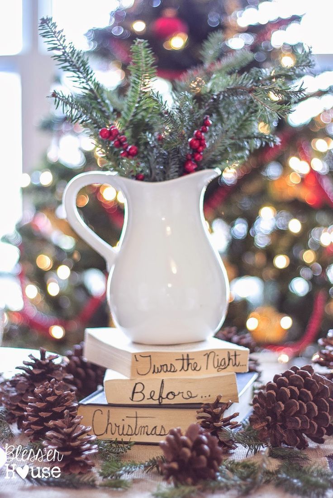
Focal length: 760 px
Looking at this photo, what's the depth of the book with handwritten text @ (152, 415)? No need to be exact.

1.07 m.

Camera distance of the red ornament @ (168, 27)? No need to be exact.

1.95 m.

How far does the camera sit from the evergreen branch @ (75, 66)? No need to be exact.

1.17 m.

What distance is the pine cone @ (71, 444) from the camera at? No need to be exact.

0.95 m.

